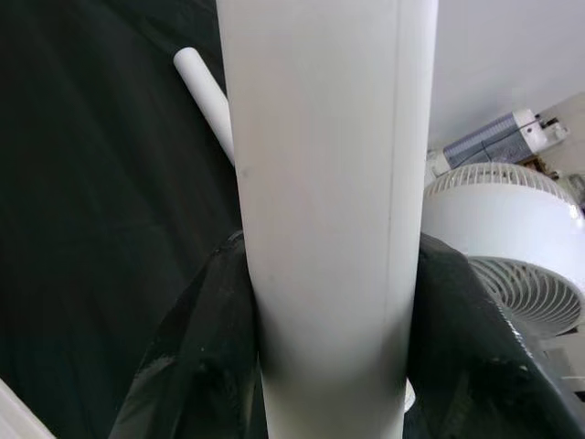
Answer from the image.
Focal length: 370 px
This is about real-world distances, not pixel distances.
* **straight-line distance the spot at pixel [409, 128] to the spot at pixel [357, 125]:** 1.0 cm
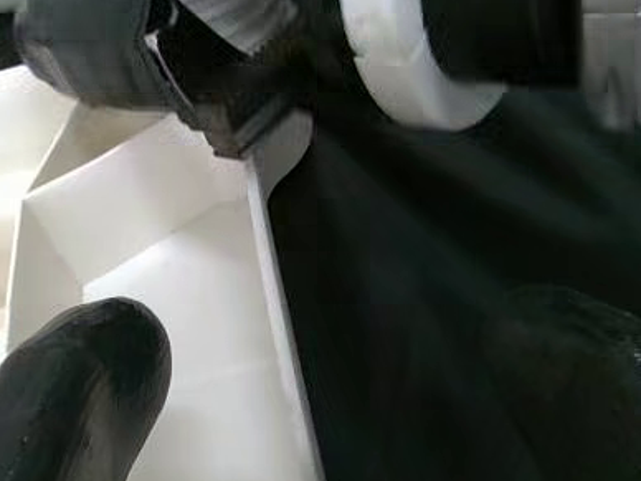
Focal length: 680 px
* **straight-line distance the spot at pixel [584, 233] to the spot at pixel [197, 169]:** 9.9 cm
